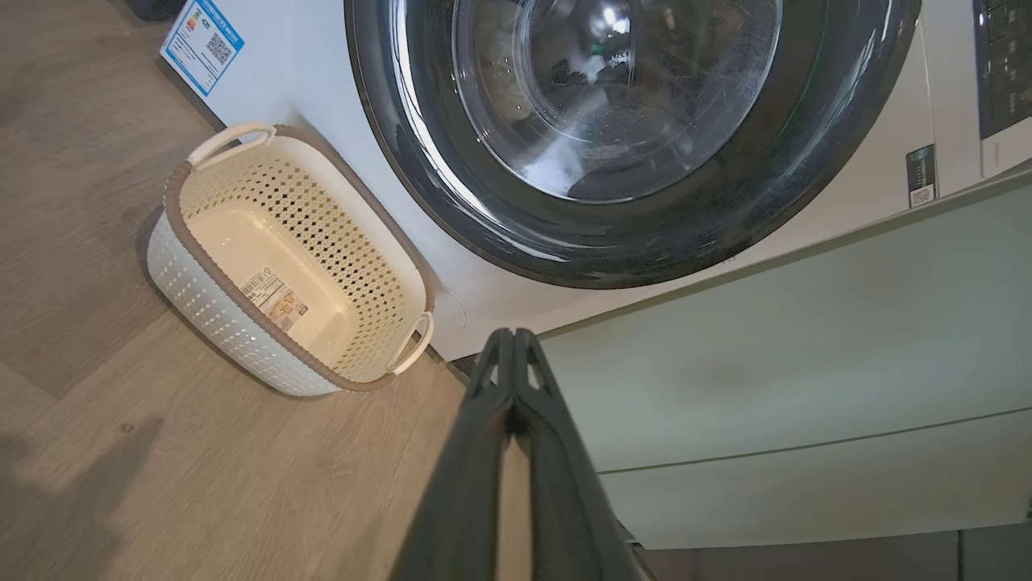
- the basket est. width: 30.6 cm.
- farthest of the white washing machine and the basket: The basket.
